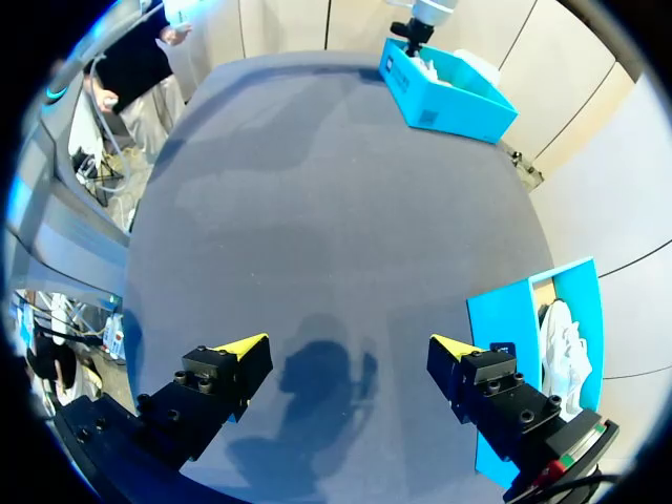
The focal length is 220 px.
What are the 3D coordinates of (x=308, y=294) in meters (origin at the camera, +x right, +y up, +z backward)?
(-0.060, -0.051, -0.308)

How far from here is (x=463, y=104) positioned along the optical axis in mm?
371

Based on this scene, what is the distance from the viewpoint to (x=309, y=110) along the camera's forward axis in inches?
17.19

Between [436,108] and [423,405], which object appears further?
[436,108]

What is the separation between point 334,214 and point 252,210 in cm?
13.9

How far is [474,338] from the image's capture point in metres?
0.308

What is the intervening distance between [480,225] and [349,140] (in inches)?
12.57

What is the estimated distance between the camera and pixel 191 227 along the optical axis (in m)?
0.316

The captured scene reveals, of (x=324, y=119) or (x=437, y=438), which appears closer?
(x=437, y=438)

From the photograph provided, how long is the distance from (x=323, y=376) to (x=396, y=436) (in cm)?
15.4

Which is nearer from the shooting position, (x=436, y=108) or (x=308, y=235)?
(x=308, y=235)

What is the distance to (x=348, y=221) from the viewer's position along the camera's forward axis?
352mm

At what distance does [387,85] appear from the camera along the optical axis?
510mm

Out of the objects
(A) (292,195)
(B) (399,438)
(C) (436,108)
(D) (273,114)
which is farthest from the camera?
(D) (273,114)

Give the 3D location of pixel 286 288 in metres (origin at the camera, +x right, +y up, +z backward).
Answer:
(-0.092, -0.043, -0.307)

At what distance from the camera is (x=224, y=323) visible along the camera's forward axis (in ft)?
0.912

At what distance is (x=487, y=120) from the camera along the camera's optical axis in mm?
408

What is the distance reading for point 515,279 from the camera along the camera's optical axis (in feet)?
1.178

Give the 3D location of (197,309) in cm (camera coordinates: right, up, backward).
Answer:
(-23.6, -7.9, -27.8)

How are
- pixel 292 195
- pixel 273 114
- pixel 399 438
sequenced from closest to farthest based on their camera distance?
1. pixel 399 438
2. pixel 292 195
3. pixel 273 114

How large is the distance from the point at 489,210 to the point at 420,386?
0.377 meters

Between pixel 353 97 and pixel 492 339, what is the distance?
62.2 centimetres

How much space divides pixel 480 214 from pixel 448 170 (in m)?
0.118
